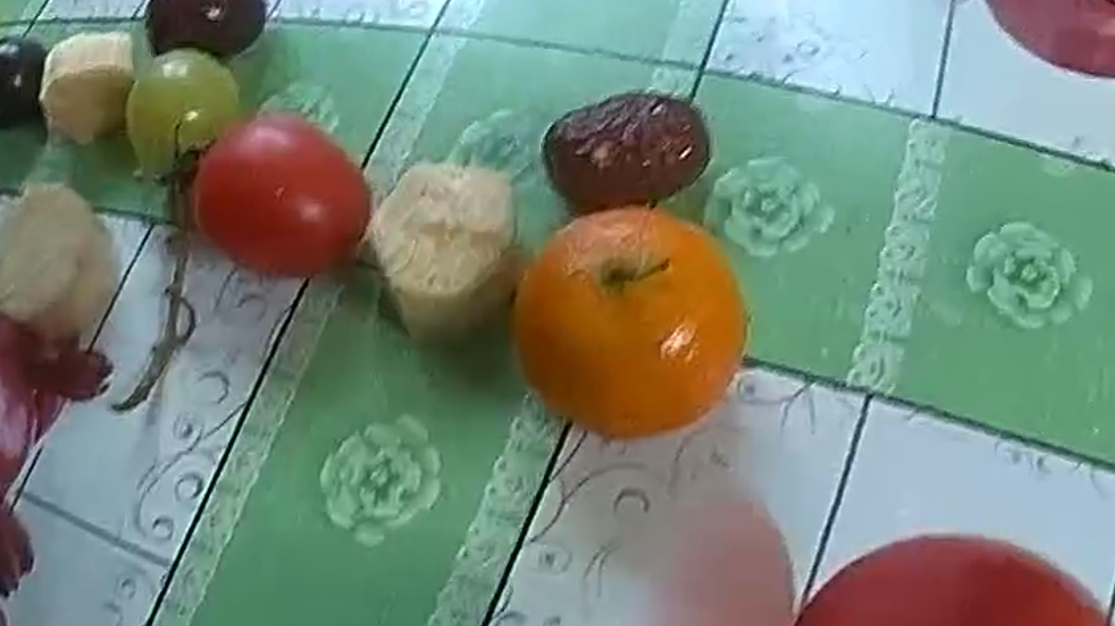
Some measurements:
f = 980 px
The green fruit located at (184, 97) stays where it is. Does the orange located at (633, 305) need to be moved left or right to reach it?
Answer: left
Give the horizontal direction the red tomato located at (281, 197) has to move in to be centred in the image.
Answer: right
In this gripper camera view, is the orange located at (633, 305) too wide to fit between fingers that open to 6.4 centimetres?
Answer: No.
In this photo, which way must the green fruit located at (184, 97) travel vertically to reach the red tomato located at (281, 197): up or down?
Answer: down
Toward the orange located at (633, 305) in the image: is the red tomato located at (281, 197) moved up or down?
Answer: down
